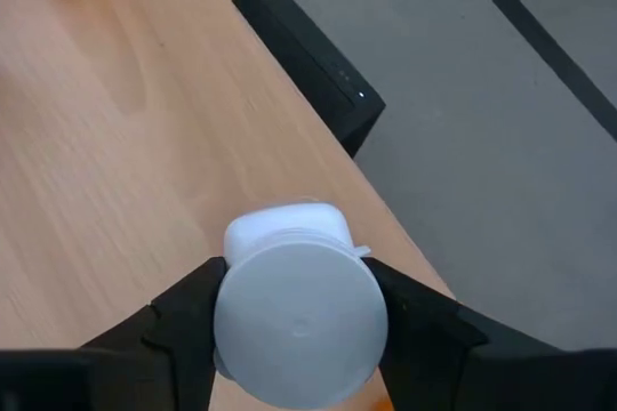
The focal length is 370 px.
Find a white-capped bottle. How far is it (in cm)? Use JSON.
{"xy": [301, 314], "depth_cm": 8.3}
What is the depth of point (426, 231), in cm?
104.0
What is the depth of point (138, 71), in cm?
20.3
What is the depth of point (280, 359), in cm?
8.4
